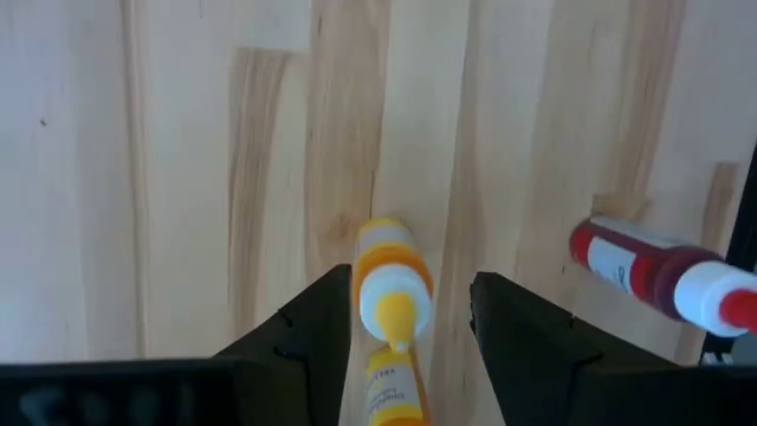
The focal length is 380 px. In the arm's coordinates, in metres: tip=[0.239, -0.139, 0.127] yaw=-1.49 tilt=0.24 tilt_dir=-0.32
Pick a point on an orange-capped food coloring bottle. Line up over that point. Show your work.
Orange-capped food coloring bottle: at (393, 283)
Where the gripper would land: (393, 246)
Error right in the image ≈ -0.003 m
Error up in the image ≈ -0.009 m
Image right, in the arm's axes = (cos(yaw), sin(yaw)) = (cos(-1.49), sin(-1.49)) = (0.081, -0.997)
Image up, in the arm's axes = (-sin(yaw), cos(yaw)) = (0.997, 0.081)
Move = error right × image right + error up × image up = -0.003 × (0.081, -0.997) + (-0.009) × (0.997, 0.081) = (-0.009, 0.002) m
Goal = tip + move = (0.239, -0.139) + (-0.009, 0.002) = (0.230, -0.137) m
Distance to move = √((-0.009)² + 0.002²) = 0.009 m
Lined up to begin with (within 0.02 m)? 0.009 < 0.02, so yes
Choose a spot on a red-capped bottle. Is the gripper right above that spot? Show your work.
Red-capped bottle: at (664, 270)
Where the gripper would land: (393, 246)
Error right in the image ≈ 0.119 m
Error up in the image ≈ -0.012 m
Image right, in the arm's axes = (cos(yaw), sin(yaw)) = (cos(-1.49), sin(-1.49)) = (0.081, -0.997)
Image up, in the arm's axes = (-sin(yaw), cos(yaw)) = (0.997, 0.081)
Move = error right × image right + error up × image up = 0.119 × (0.081, -0.997) + (-0.012) × (0.997, 0.081) = (-0.002, -0.120) m
Goal = tip + move = (0.239, -0.139) + (-0.002, -0.120) = (0.237, -0.259) m
Distance to move = √((-0.002)² + (-0.120)²) = 0.120 m
Lined up (within 0.02 m)? 0.120 ≥ 0.02, so no
